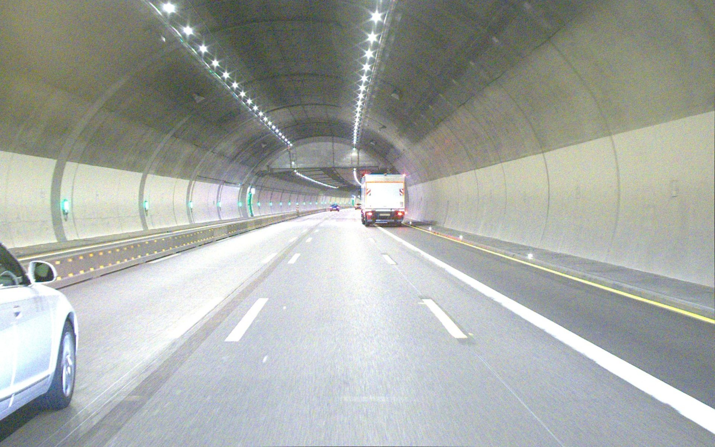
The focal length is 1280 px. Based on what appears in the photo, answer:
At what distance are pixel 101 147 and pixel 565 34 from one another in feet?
85.7

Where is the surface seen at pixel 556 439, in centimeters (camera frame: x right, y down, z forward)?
(134, 145, 846)

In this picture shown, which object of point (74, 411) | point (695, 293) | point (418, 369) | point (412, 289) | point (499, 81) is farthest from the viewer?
point (499, 81)

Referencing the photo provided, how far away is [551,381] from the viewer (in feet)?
36.8

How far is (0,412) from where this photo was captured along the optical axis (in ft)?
24.0

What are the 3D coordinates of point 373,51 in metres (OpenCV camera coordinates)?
(0.75, -6.83, 52.47)

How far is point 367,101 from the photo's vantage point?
7783cm

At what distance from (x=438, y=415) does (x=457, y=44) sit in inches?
1270

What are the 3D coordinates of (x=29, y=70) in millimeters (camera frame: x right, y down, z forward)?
(-8836, -3985, 34614)

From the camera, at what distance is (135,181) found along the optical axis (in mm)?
60809

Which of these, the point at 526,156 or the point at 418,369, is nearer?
the point at 418,369

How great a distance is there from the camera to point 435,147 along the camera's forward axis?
78586 mm

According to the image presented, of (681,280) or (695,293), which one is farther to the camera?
(681,280)

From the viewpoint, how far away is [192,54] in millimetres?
48629

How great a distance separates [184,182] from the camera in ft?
258

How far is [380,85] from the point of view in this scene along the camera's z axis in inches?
2609

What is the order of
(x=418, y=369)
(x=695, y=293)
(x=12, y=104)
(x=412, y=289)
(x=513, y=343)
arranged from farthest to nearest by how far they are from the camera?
(x=12, y=104)
(x=412, y=289)
(x=695, y=293)
(x=513, y=343)
(x=418, y=369)

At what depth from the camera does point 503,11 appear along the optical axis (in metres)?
31.6

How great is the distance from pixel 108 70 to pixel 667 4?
2465 cm

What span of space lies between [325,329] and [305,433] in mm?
7042

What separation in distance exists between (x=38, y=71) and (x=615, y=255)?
1658 centimetres

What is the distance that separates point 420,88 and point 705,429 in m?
50.0

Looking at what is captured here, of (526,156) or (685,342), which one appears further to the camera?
(526,156)
